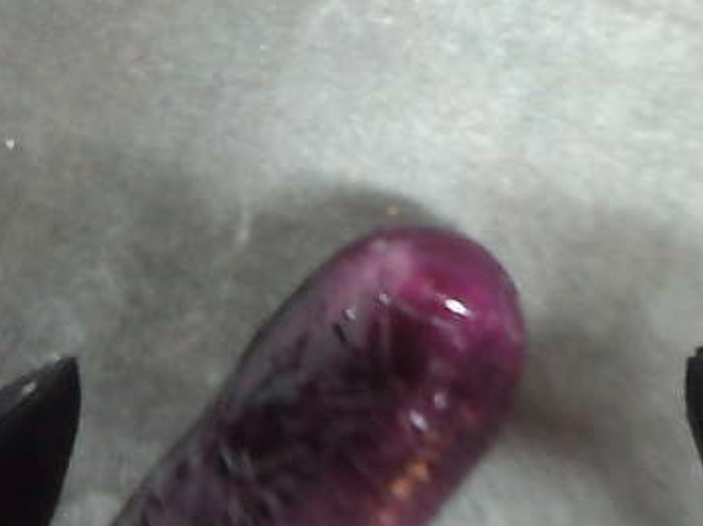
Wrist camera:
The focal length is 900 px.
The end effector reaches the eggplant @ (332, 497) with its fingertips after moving 0.9 centimeters to the left, 2.5 centimeters down and 0.6 centimeters forward.
